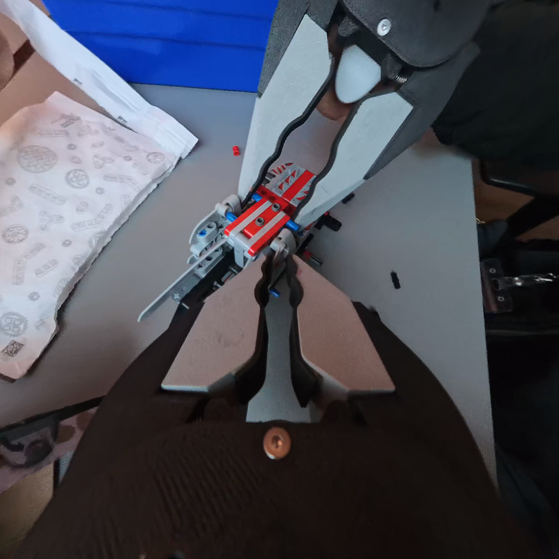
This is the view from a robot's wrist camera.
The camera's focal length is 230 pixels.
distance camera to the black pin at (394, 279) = 9.4 in
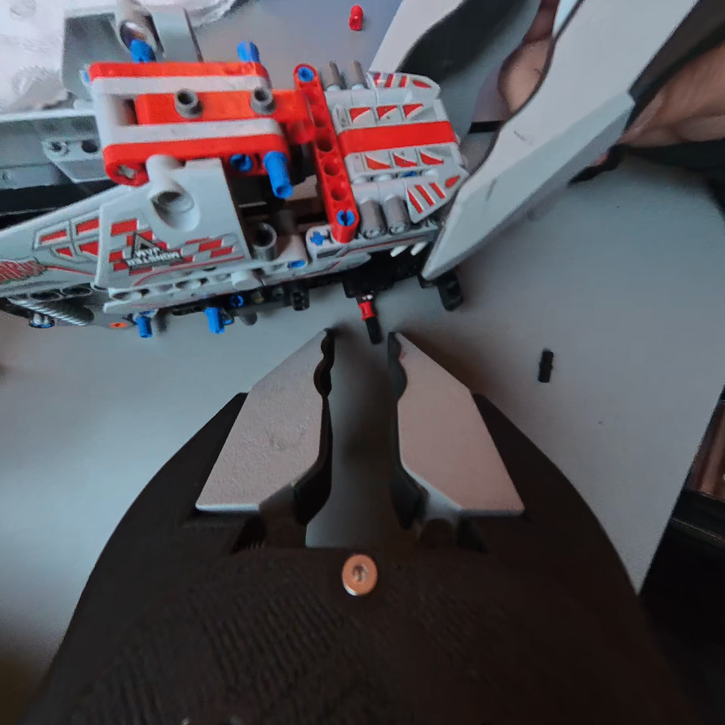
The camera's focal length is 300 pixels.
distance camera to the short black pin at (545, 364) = 6.3 in
